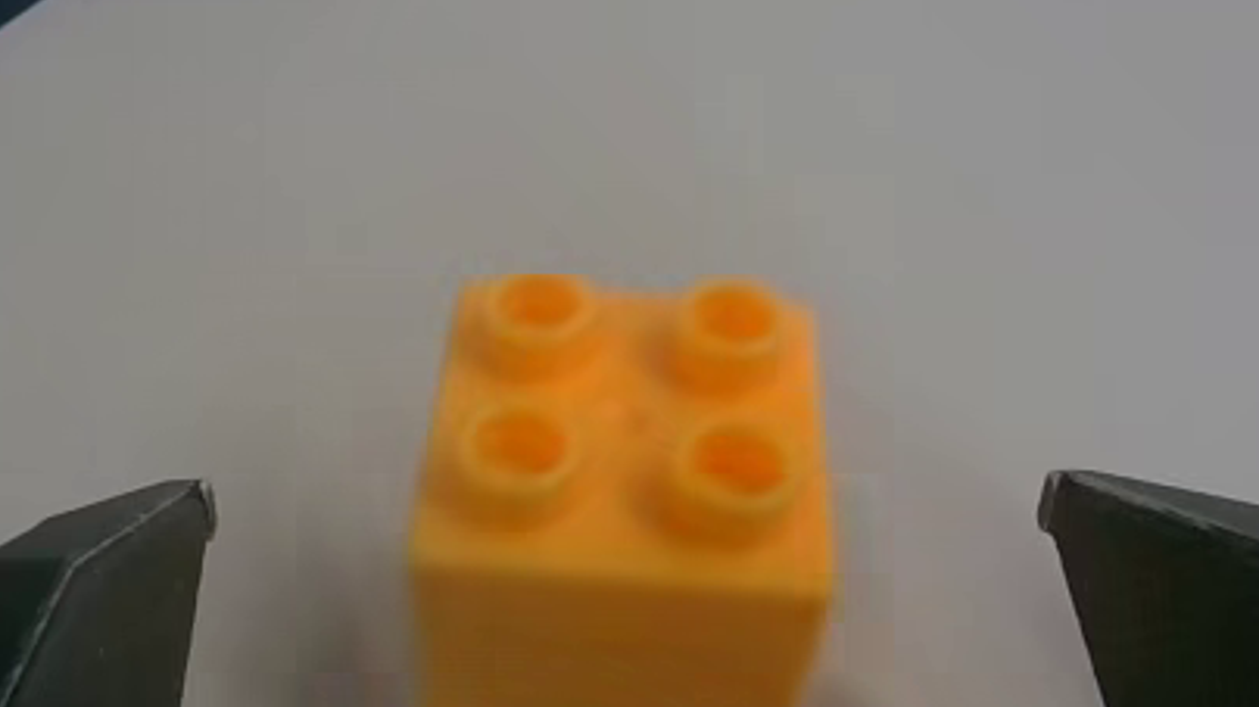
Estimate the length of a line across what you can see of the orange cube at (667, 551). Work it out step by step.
Real size ≈ 3.1 cm
Endpoints: (416, 510), (831, 579)
Size in pixels = √((831 − 416)² + (579 − 510)²) = 421 px
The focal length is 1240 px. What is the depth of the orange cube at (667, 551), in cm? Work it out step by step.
Distance = focal length × real size ÷ size in pixels = 1240 × 3.1 ÷ 421 = 9.1 cm
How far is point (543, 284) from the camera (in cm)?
10.6
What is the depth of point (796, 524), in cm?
9.0
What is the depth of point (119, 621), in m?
0.078
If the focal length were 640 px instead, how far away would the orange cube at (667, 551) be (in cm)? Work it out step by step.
Distance = focal length × real size ÷ size in pixels = 640 × 3.1 ÷ 421 = 4.7 cm
